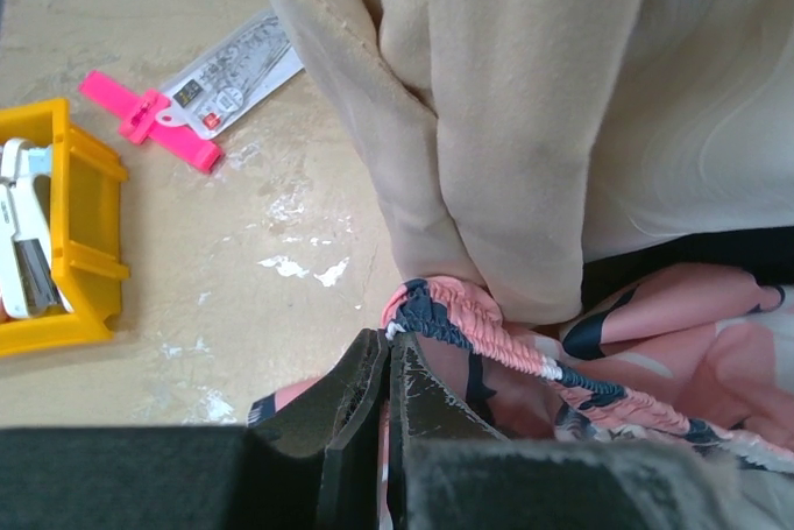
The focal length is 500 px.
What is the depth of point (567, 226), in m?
0.131
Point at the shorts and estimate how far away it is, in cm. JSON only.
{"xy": [721, 333], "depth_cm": 22.8}
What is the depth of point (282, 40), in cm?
45.9
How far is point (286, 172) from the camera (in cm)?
42.9
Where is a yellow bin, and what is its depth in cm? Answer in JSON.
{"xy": [92, 204], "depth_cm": 39.5}
